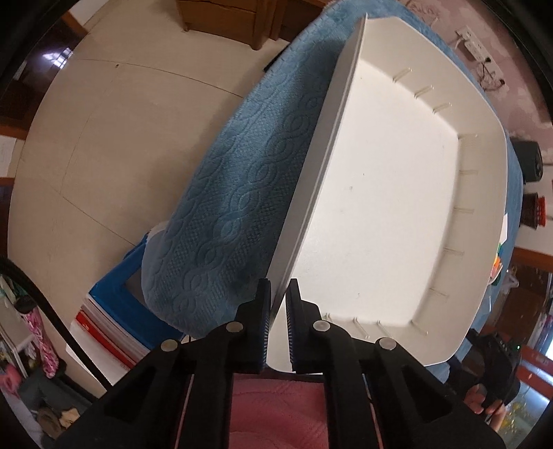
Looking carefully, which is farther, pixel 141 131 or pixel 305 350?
pixel 141 131

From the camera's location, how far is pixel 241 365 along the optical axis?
67mm

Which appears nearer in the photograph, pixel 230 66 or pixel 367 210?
pixel 367 210

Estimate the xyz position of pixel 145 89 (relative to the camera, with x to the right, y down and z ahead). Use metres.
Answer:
(-0.690, -0.736, 0.763)

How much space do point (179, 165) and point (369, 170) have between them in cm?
87.6

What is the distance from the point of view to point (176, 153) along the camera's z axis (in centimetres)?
84.3

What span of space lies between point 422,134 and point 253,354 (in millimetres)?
295

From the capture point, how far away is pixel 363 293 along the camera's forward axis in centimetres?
21.4

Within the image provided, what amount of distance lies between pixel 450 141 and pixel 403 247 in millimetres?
173

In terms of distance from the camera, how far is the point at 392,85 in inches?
7.48

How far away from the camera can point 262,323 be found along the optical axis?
8.5cm

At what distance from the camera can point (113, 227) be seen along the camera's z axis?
0.830 m

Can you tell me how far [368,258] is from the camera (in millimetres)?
213

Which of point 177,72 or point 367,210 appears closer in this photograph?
point 367,210

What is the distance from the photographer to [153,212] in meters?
0.858

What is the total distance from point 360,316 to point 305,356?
0.572 ft

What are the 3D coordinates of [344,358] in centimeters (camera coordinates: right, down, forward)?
(2.3, 4.3, 6.0)

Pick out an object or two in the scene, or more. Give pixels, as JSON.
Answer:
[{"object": "thin black cable", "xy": [45, 304]}]
